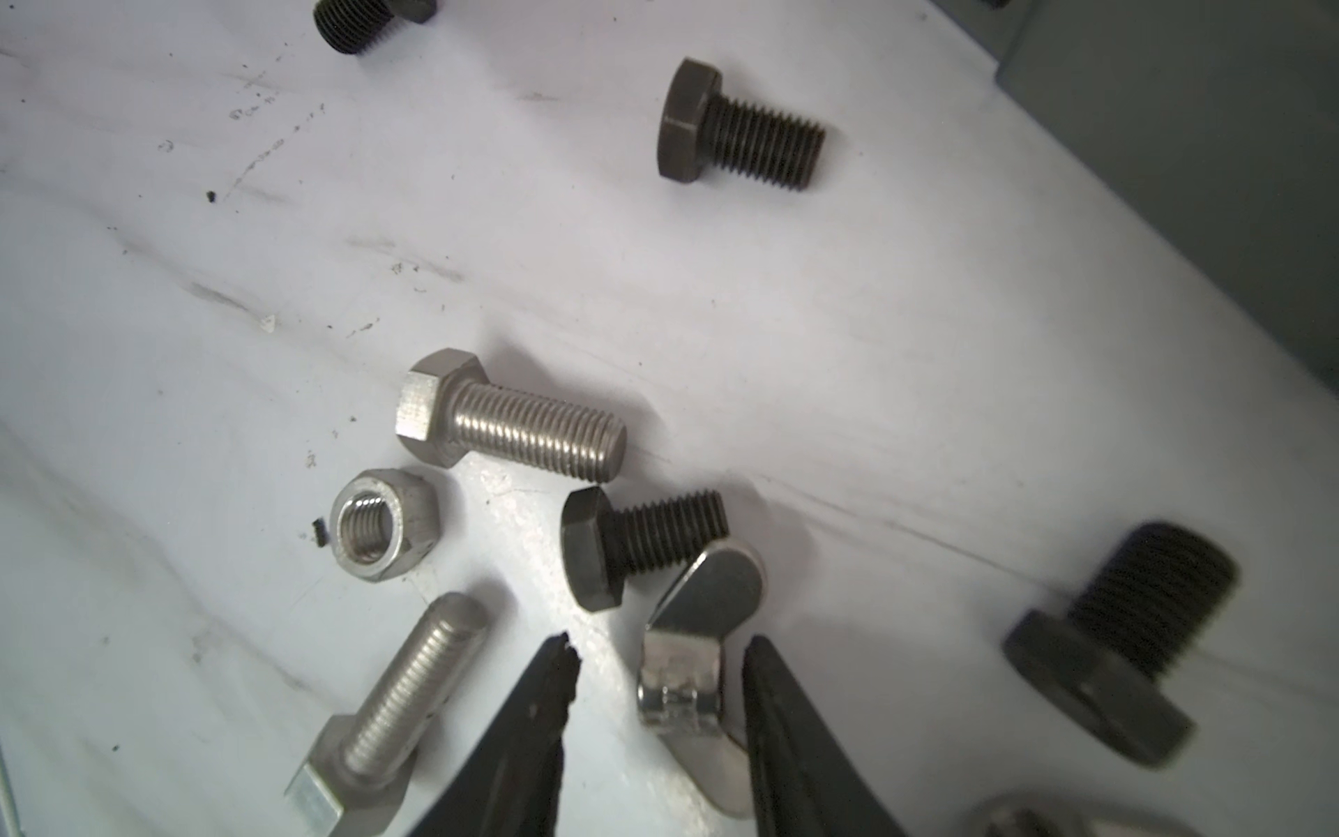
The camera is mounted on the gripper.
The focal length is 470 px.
Should a gripper that must stay clear of the silver nut at pixel (383, 515) avoid moving right from the black screw at pixel (722, 132), as seen by the camera?
[A] no [B] yes
Answer: [A] no
Always grabbing the leftmost remaining item in view, which of the black screw at pixel (722, 132) or the silver nut at pixel (383, 515) gets picked second?
[A] the silver nut [B] the black screw
Answer: [B] the black screw
